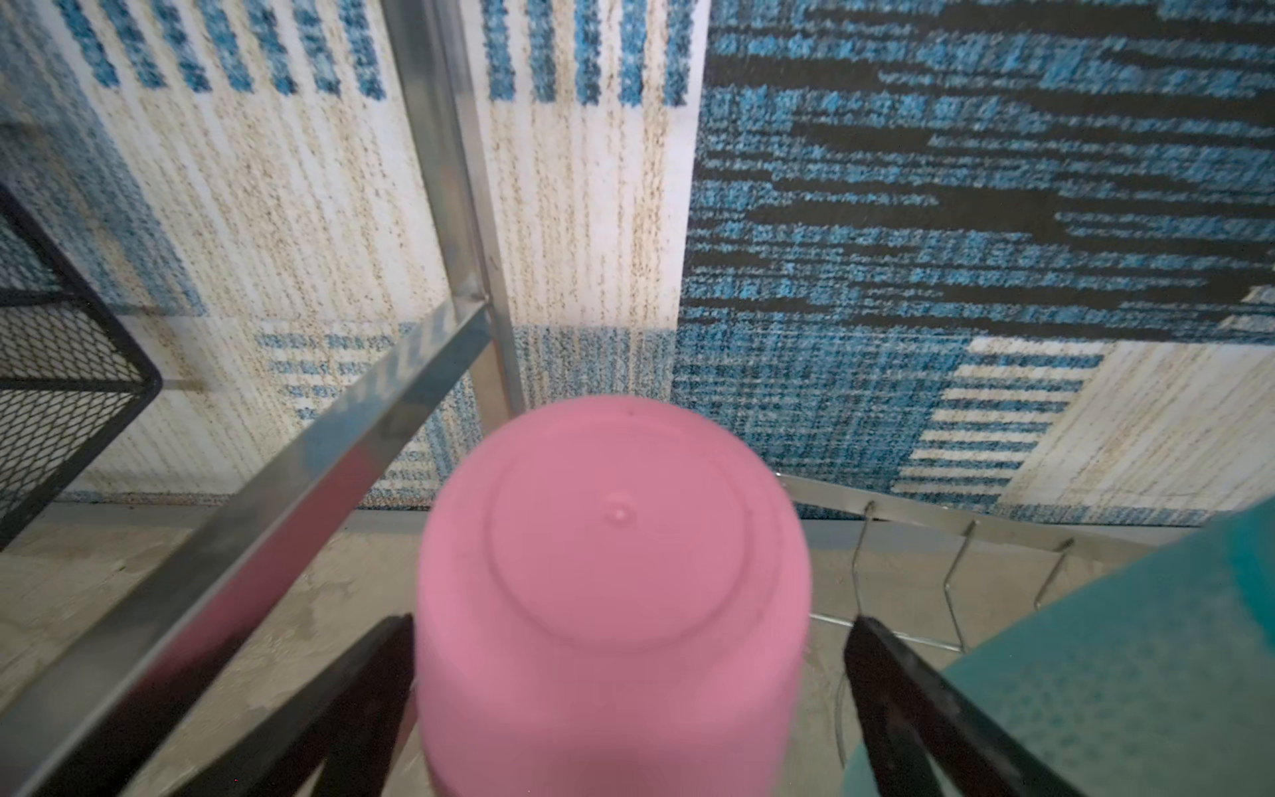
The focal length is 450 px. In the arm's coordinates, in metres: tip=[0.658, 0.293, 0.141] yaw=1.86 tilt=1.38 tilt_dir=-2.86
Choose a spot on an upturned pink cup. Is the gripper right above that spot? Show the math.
Upturned pink cup: at (621, 538)
Spot straight below the gripper: (625, 650)
Offset right in the image ~ -0.001 m
Offset up in the image ~ -0.005 m (measured parallel to the ground, though from here the point appears above the landing spot)
Image right, in the arm's axes = (cos(yaw), sin(yaw)) = (cos(1.86), sin(1.86)) = (-0.285, 0.958)
Image up, in the arm's axes = (-sin(yaw), cos(yaw)) = (-0.958, -0.285)
Move = offset right * image right + offset up * image up = -0.001 * (-0.285, 0.958) + (-0.005) * (-0.958, -0.285) = (0.005, 0.000) m
Target = tip + move = (0.658, 0.293) + (0.005, 0.000) = (0.663, 0.293) m
Distance to move = sqrt(0.005**2 + 0.000**2) = 0.005 m
Lined up (within 0.02 m)? 0.005 < 0.02, so yes
